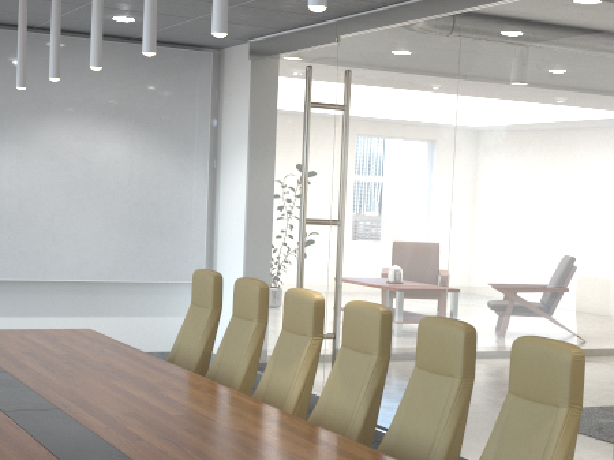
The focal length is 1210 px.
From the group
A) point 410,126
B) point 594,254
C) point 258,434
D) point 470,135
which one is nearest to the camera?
point 258,434

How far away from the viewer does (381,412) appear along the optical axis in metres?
9.77

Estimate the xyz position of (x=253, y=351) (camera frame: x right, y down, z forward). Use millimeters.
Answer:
(-337, 764, 7602)

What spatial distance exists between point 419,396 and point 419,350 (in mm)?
229

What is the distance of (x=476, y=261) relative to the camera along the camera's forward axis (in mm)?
8576

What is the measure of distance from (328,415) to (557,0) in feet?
10.5

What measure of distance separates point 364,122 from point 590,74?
299cm

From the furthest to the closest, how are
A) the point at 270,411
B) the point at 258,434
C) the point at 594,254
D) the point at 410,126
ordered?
the point at 410,126, the point at 594,254, the point at 270,411, the point at 258,434

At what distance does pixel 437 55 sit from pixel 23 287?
5.53 m

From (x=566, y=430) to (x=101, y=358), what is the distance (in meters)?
3.60

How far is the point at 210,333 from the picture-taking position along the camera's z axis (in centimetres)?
833

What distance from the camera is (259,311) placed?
25.1ft

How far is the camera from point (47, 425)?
5.31 m

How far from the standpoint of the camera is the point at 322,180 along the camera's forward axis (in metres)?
10.9

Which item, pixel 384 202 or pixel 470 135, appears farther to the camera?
pixel 384 202

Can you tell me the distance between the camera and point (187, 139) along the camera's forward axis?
13.1 metres

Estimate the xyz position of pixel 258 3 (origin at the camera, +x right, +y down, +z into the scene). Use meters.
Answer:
(-0.39, -1.84, 10.08)

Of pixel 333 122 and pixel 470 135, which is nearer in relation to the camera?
pixel 470 135

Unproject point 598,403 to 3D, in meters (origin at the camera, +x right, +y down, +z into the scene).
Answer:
(1.79, 1.06, 7.28)

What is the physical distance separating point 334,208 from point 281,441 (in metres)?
5.64

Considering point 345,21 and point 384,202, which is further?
point 345,21

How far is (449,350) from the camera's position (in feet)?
18.2

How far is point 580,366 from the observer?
476cm
